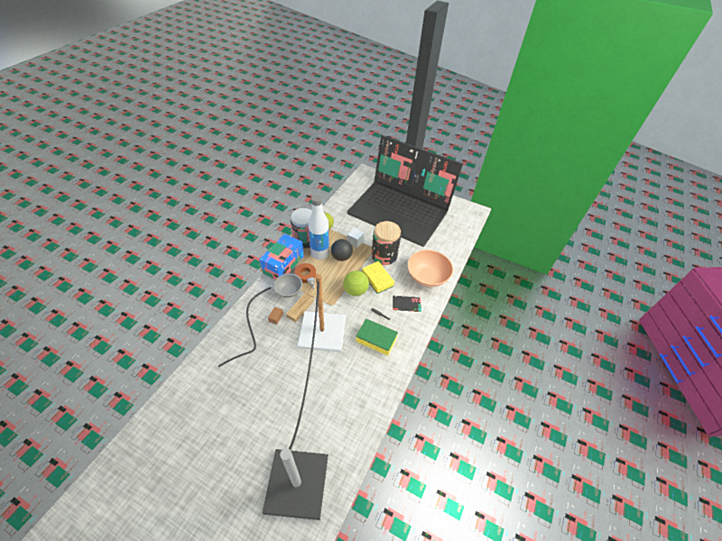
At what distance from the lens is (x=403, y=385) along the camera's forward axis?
102.1 cm

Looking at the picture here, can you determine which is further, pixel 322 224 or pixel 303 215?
pixel 303 215

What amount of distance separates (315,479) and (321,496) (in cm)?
3.6

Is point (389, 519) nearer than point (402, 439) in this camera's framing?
Yes

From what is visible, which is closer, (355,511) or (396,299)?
(396,299)

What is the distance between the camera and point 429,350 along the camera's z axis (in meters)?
2.104

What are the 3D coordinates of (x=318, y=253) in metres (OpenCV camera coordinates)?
(-0.136, -0.053, 1.258)

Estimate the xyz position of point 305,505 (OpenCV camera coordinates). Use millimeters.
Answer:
(-116, 491, 828)

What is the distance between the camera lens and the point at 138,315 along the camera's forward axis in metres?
2.173

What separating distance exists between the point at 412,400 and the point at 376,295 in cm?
93.7

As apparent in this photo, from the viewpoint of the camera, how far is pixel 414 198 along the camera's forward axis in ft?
4.843

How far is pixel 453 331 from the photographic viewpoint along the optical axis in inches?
86.00

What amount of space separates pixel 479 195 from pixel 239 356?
1.743m

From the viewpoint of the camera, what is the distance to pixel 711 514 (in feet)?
5.455

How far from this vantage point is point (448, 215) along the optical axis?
4.727ft

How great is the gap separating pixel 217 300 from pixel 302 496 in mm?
1606

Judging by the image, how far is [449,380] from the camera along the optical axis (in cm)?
200.1
